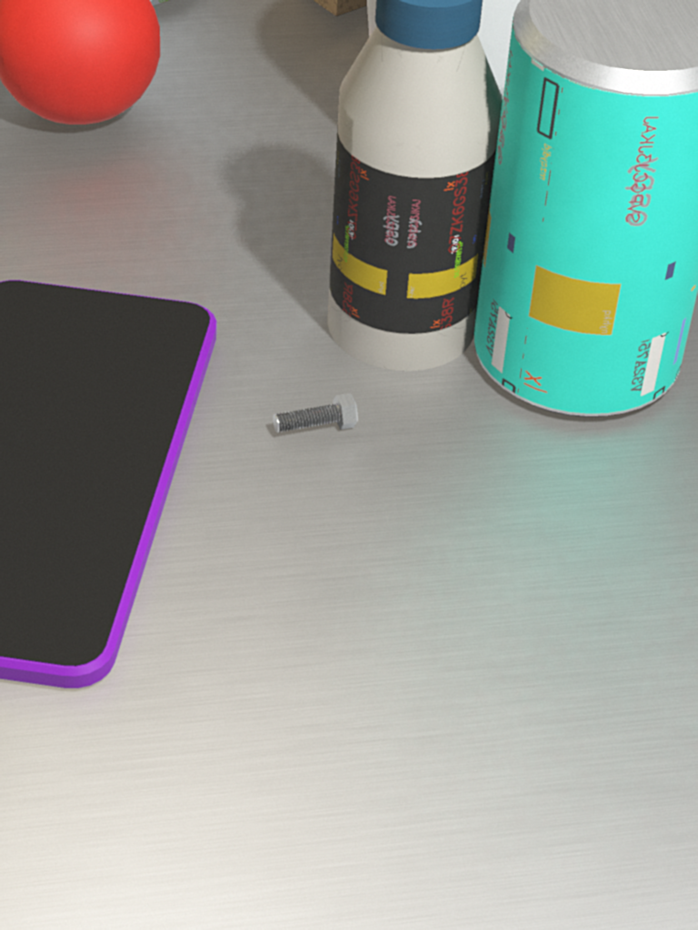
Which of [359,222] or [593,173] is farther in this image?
[359,222]

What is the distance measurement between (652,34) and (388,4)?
2.86 inches

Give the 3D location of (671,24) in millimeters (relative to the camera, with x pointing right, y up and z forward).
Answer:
(88, 121, 511)

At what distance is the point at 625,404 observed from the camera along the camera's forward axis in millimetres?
569

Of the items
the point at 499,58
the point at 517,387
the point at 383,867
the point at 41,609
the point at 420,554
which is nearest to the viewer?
the point at 383,867

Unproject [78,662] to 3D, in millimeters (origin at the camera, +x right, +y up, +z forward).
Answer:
(-70, -51, 482)

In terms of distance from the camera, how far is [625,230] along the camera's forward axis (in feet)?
1.71

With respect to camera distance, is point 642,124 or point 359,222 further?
point 359,222

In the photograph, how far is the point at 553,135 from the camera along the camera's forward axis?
1.672ft

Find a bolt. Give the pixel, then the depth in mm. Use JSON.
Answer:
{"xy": [320, 415], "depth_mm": 560}

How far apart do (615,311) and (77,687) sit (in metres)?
0.19

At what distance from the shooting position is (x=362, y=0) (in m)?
0.75

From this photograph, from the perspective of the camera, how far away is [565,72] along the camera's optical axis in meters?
0.50

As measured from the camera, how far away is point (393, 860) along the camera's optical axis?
45.2 centimetres

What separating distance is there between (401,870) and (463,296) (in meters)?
0.20

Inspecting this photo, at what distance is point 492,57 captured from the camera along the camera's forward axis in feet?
2.01

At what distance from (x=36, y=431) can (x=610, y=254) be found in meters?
0.17

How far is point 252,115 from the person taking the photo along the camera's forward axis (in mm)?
690
